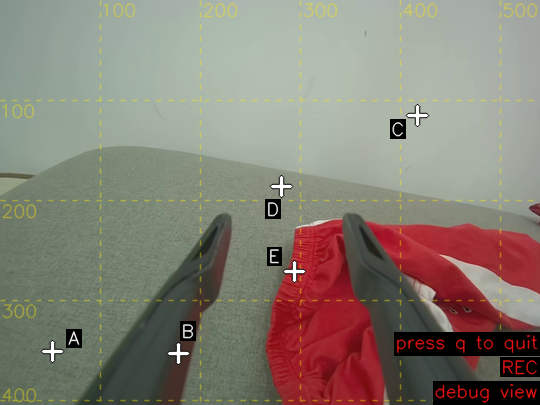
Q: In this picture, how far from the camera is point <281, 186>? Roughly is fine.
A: 39 cm
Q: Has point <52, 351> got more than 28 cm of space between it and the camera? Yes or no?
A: no
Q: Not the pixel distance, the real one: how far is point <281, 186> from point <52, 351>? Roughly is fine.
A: 29 cm
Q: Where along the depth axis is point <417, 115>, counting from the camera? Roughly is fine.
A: 56 cm
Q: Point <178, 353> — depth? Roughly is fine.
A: 7 cm
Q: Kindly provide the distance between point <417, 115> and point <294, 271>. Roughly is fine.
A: 50 cm
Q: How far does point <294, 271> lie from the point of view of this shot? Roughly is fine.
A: 21 cm
